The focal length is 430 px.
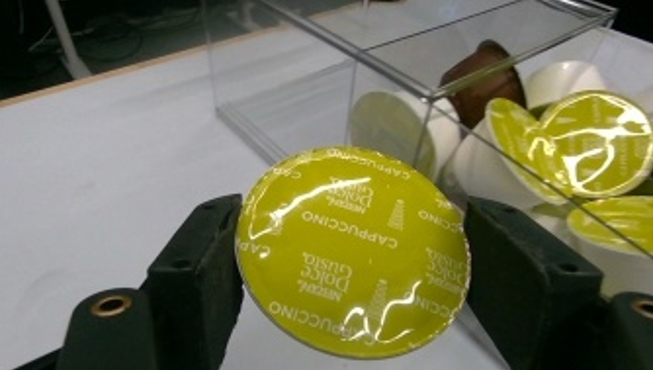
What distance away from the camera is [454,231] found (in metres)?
0.10

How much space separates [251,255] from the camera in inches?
3.44

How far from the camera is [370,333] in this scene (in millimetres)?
84

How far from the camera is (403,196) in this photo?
10.1 cm

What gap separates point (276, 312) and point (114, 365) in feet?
0.12

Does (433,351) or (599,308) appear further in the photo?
(433,351)

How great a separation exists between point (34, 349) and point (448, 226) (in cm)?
22.2

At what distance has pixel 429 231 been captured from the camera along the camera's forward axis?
3.83 inches

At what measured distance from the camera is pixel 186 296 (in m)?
0.07

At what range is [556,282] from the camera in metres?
0.07

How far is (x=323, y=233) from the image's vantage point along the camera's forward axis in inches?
3.61

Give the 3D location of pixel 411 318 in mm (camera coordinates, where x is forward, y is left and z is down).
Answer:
(87, -18, 28)

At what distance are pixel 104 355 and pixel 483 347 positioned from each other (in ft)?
0.83

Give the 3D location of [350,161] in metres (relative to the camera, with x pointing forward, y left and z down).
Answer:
(0.104, -0.006, -0.006)

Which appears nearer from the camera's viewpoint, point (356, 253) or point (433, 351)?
point (356, 253)

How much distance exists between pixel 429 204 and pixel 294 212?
1.28 inches

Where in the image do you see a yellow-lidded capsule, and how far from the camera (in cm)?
[352,251], 9.1 cm

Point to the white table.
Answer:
[43,183]

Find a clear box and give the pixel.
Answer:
[405,65]
